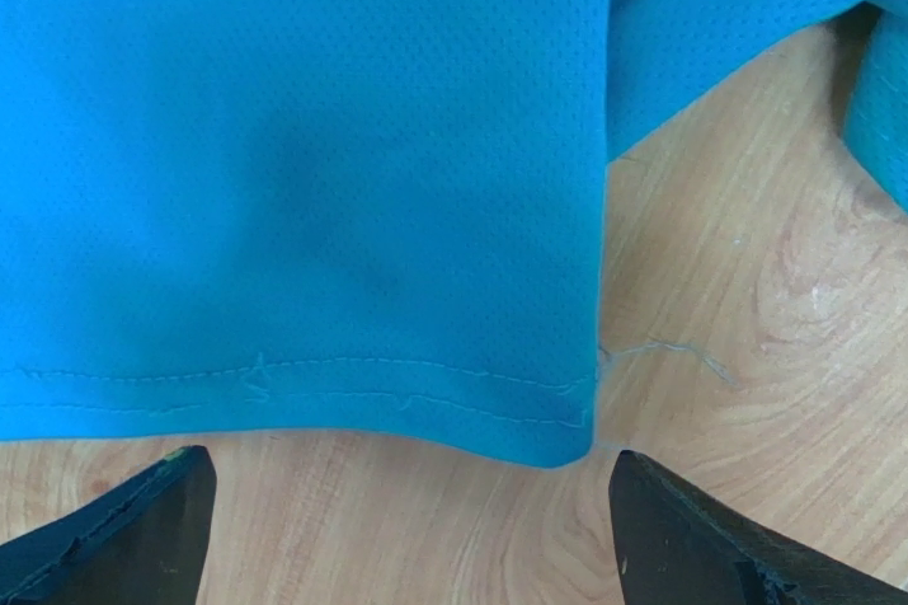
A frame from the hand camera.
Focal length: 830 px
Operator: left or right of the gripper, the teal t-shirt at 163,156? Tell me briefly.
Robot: The teal t-shirt at 163,156 lies to the gripper's left.
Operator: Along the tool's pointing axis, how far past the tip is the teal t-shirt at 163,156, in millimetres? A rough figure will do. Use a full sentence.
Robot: For the fingertips to be even with the teal t-shirt at 163,156, the arm must advance 39 millimeters.
